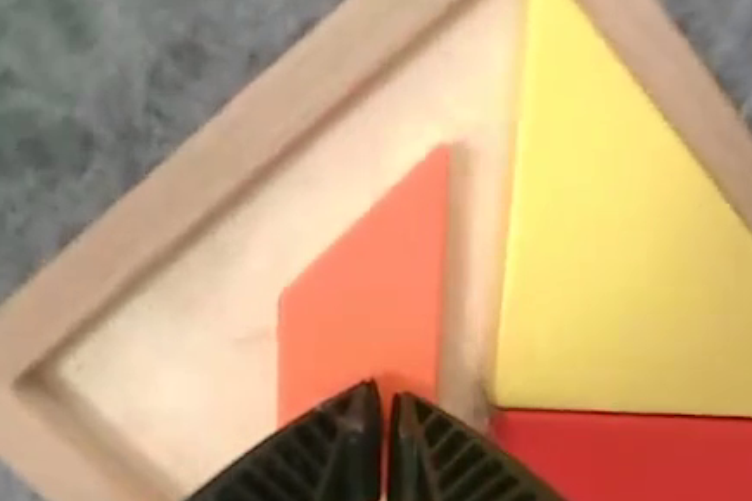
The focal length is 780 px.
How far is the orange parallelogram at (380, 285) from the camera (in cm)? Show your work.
Real span ≈ 2.4 cm
Opposite edges: (295, 281), (443, 289)
Apparent span = √((443 − 295)² + (289 − 281)²) = 148 px
Distance from the camera = focal length × real span ÷ apparent span = 780 × 2.4 ÷ 148 = 12.6 cm
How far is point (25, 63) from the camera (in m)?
0.123
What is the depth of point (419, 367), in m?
0.128
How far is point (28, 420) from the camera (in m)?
0.125
